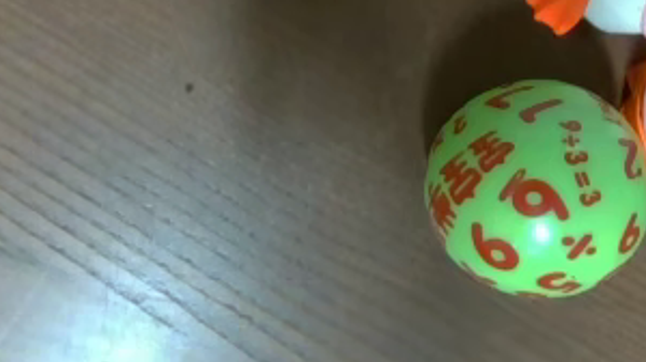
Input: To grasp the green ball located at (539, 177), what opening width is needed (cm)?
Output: 6.0 cm
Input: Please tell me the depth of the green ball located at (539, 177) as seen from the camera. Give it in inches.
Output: 7.3 in
